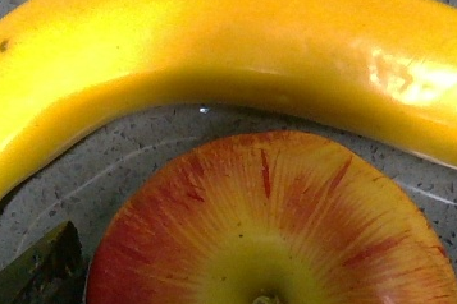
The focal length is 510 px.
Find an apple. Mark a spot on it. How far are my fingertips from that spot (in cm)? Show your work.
Where the fingertips would meet: at (282, 230), depth: about 10.2 cm
Apple: at (270, 281), depth: about 8.1 cm
Ahead = object depth - fingertip depth = 8.1 - 10.2 = -2.1 cm
Right of the fingertips: about -0.4 cm
Down from the fingertips: about 0.4 cm
Distance = sqrt(ahead^2 + right^2 + down^2) = sqrt((-2.1)^2 + (-0.4)^2 + 0.4^2) = 2.2 cm
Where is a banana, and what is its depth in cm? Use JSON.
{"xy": [347, 51], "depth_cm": 12.3}
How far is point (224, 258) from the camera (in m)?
0.082
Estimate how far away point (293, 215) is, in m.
0.083
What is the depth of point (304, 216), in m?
0.083
